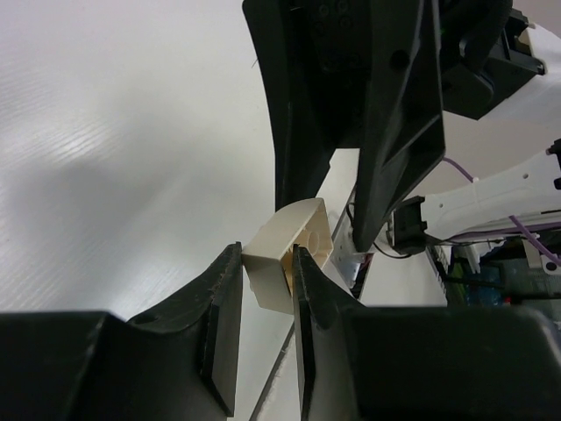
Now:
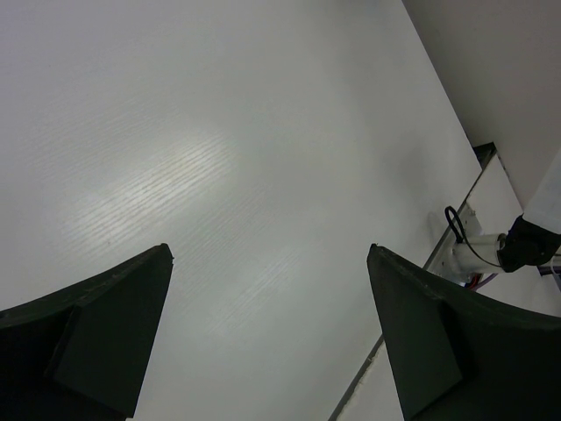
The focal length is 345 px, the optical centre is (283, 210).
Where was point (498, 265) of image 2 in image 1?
[387, 243]
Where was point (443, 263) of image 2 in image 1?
[341, 247]
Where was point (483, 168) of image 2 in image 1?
hidden
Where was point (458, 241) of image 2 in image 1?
[352, 225]
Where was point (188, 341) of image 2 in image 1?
hidden
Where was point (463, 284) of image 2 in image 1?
[358, 265]
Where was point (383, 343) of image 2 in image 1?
[295, 332]
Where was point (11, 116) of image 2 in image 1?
out of view
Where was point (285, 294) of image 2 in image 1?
hidden
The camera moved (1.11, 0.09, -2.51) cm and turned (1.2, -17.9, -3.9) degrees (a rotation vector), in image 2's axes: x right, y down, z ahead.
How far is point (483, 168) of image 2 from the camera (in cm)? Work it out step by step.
Match in image 1: hidden, so can't triangulate
Depth by eye ≈ 74.6 cm
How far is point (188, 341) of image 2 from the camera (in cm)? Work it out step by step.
Match in image 1: hidden, so can't triangulate
Depth by eye ≈ 32.9 cm
